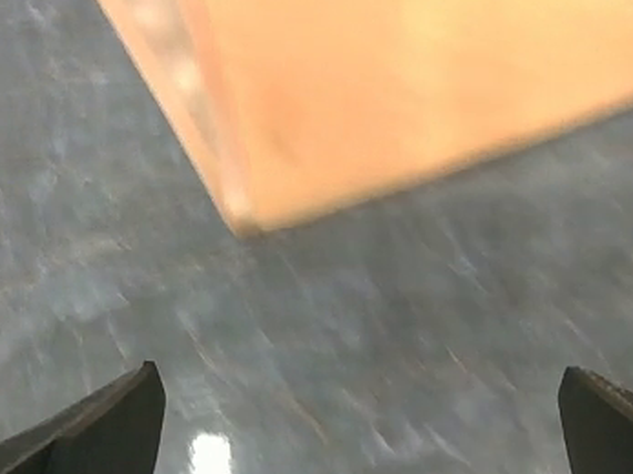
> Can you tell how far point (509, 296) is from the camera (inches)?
10.0 in
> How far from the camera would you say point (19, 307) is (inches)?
11.2 in
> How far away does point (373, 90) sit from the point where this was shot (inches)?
10.5 in
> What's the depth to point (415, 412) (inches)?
9.9 in
